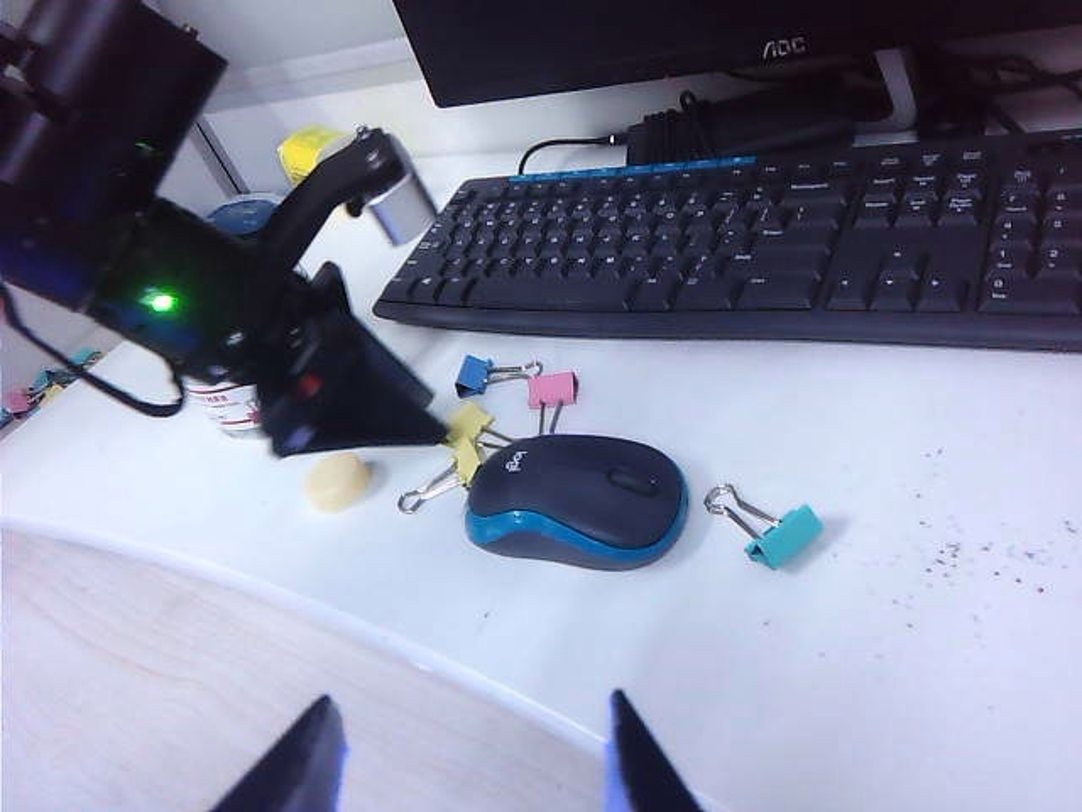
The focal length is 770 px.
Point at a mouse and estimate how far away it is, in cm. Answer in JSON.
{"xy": [579, 499], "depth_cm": 30.5}
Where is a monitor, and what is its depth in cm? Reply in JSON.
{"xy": [677, 43], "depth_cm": 45.3}
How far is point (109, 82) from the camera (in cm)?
25.9
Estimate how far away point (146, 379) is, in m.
0.58
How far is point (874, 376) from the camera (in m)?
0.35
